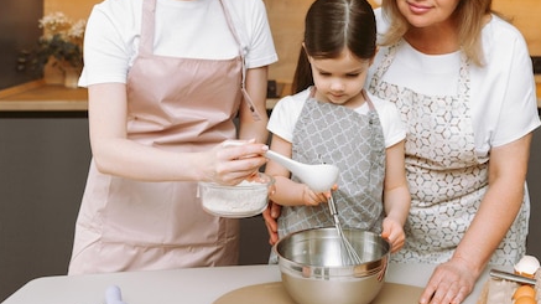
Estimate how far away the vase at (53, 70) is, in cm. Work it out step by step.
Edges: (53, 59), (53, 84)
True size ≈ 10.9 cm
Size in pixels = 84 − 59 = 25 px
Focal length ≈ 780 px
Depth = focal length × true size / size in pixels = 780 × 10.9 / 25 = 340.1 cm
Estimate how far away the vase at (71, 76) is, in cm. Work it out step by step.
Edges: (71, 66), (71, 88)
True size ≈ 8.7 cm
Size in pixels = 88 − 66 = 22 px
Depth = focal length × true size / size in pixels = 780 × 8.7 / 22 = 308.5 cm
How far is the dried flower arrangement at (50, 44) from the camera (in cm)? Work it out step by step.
Edges: (58, 11), (43, 74)
True size ≈ 26.2 cm
Size in pixels = √((58 − 43)² + (74 − 11)²) = 65 px
Depth = focal length × true size / size in pixels = 780 × 26.2 / 65 = 314.4 cm
